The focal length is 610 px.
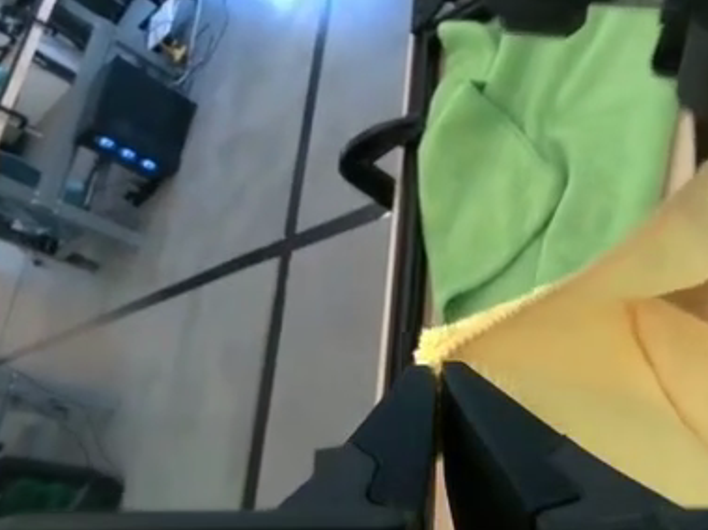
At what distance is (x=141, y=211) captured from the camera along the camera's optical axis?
3.505m

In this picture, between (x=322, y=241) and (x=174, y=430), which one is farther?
(x=174, y=430)

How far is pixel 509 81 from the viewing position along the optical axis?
48.1 centimetres

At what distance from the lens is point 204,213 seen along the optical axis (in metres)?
2.885

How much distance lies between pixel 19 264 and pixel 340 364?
4.148 m

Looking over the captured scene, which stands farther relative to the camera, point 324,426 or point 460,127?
point 324,426

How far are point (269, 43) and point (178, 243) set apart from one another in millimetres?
1087

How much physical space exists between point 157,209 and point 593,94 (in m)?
3.156

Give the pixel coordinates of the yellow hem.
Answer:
[494, 325]

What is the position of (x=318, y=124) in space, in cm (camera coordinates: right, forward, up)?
(-13.9, 242.4, 55.6)

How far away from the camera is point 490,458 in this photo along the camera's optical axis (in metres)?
0.070

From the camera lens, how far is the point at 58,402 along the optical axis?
2.927m

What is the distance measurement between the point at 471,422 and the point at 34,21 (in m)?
3.711

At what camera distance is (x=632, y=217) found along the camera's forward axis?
0.372 meters

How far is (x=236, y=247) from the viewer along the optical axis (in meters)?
2.540

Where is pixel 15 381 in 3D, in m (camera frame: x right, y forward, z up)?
(-1.508, 2.726, -0.522)

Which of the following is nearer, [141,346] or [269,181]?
[269,181]

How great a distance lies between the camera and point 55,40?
3539mm
